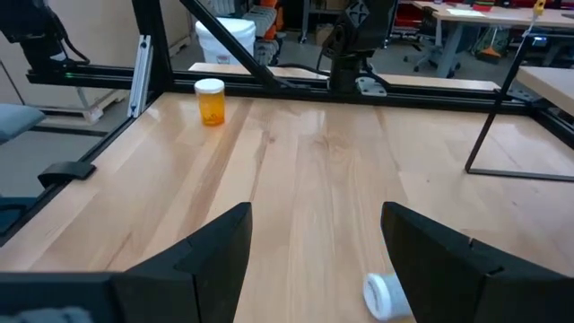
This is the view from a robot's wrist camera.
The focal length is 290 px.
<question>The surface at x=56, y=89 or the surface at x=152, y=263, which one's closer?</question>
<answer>surface at x=152, y=263</answer>
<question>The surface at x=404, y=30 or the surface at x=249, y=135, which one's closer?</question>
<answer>surface at x=249, y=135</answer>
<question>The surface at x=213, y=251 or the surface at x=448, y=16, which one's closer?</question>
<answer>surface at x=213, y=251</answer>
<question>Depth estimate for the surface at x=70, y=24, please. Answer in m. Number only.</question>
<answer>1.78</answer>
